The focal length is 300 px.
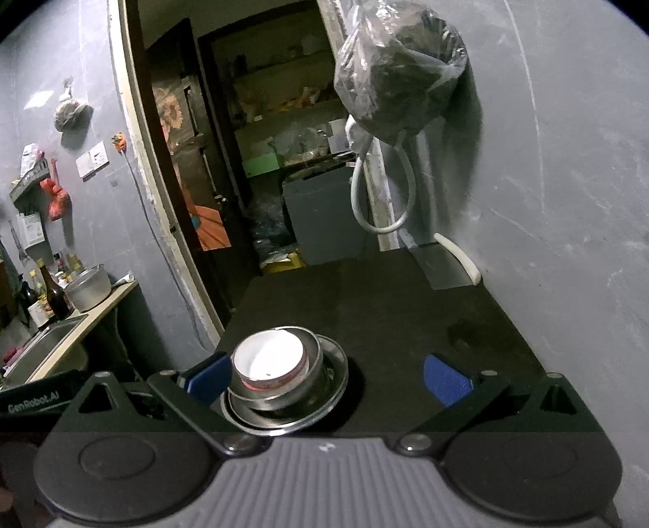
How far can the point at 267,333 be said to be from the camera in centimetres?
38.4

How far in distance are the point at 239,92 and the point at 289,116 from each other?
41.8 cm

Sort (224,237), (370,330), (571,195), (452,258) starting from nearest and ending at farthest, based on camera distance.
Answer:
(571,195), (370,330), (452,258), (224,237)

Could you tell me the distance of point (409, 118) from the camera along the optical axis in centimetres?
42.8

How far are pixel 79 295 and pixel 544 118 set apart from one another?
1.34 metres

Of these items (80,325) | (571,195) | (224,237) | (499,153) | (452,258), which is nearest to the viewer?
(571,195)

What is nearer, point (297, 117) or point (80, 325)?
point (80, 325)

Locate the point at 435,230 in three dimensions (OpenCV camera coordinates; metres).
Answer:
(0.285, -0.146, 0.771)

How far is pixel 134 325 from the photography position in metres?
1.13

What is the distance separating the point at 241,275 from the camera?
190.7 cm

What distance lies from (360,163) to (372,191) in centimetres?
18.3

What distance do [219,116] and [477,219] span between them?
1772 millimetres

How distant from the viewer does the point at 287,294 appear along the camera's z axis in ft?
2.08

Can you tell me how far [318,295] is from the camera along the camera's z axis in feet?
1.96

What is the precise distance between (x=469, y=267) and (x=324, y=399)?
1.204 feet

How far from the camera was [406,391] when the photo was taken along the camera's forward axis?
1.110 ft

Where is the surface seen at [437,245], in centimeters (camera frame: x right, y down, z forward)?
(24.9, -9.1, 66.8)

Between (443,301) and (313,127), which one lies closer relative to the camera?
(443,301)

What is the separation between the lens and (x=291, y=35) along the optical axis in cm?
157.4

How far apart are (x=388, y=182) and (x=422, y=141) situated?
20.5 cm

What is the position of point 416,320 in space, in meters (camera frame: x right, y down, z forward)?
(0.133, 0.056, 0.453)

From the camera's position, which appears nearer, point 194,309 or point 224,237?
point 194,309

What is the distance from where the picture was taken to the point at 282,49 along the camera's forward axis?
1630mm
